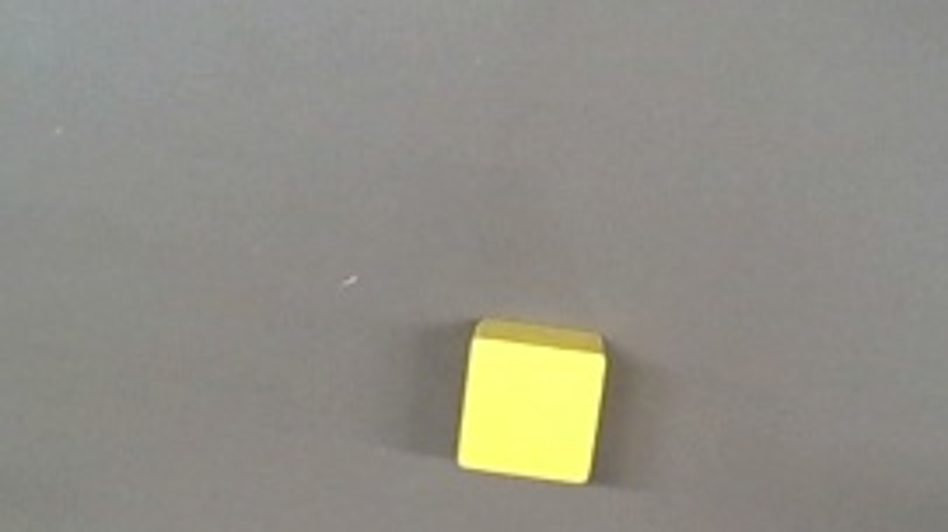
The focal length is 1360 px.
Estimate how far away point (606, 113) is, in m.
0.522
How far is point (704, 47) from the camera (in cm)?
51.4
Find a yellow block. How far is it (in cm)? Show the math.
Location: (533, 379)
Edges: (523, 473), (542, 328)
Span in the image = √((542 - 523)² + (473 - 328)²) = 146 px
Physical span ≈ 5.5 cm
Distance from the camera = focal length × physical span / span in the image = 1360 × 5.5 / 146 = 51.2 cm
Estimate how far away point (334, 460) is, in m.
0.559
